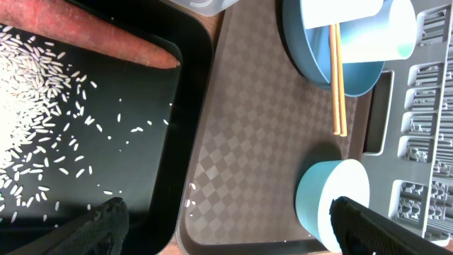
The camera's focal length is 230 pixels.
Operator: With respect to the camera, is the light blue cup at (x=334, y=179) moved farther or closer when it's brought to the black tray at (x=129, y=170)?
Robot: closer
Operator: Along the camera's axes, how far is it from the carrot at (x=52, y=18) to the black tray at (x=129, y=170) in each of left/right, up/down and forward/back? Round it.
Robot: right 1 in; down 4 in; forward 2 in
Operator: Can you tell if the light blue cup is to the right of your hand?
Robot: yes
Operator: As seen in the frame, should the carrot be carried up or down to reach the light blue cup?
Robot: down
